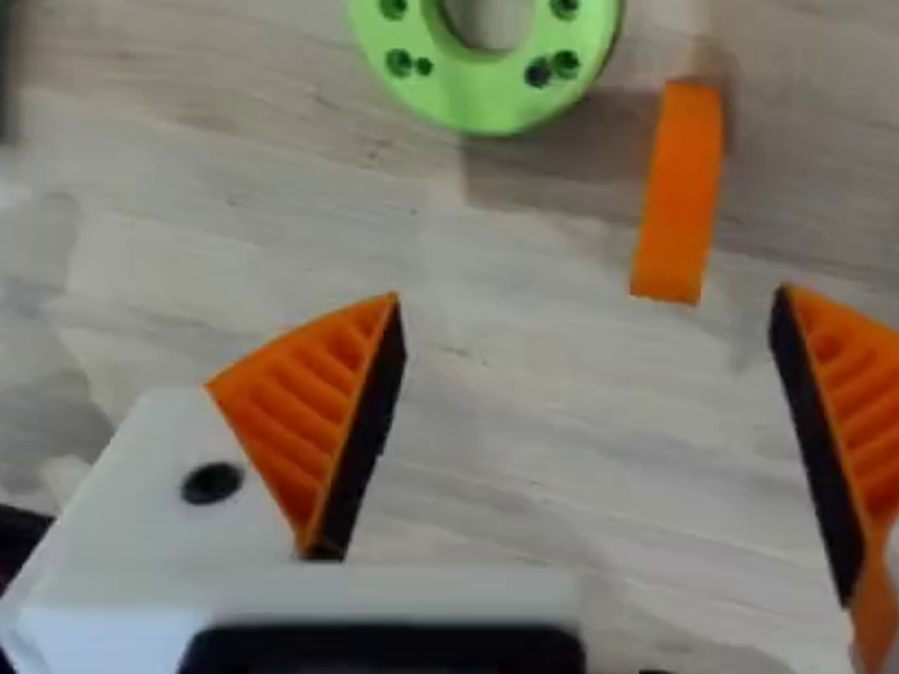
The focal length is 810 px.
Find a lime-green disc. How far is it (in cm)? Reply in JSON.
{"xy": [483, 91], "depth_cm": 27.5}
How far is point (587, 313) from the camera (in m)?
0.33
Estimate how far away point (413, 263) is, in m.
0.33
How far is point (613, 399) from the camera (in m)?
0.35
